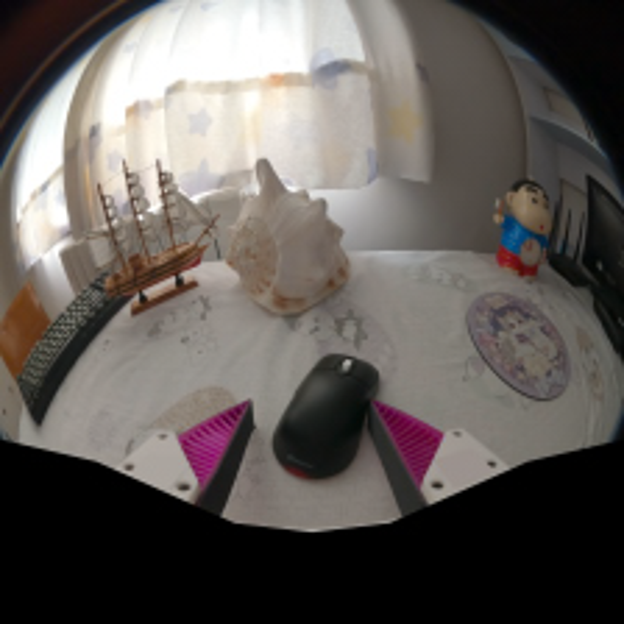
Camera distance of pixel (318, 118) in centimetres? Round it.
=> Maybe 40 cm.
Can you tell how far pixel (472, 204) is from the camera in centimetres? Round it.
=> 59 cm.
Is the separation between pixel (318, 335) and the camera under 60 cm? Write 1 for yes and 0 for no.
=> 1
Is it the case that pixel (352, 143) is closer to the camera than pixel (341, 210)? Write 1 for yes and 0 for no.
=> 1
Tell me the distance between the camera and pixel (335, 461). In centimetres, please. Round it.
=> It's roughly 15 cm from the lens.
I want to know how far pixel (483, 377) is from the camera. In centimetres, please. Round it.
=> Close to 21 cm.
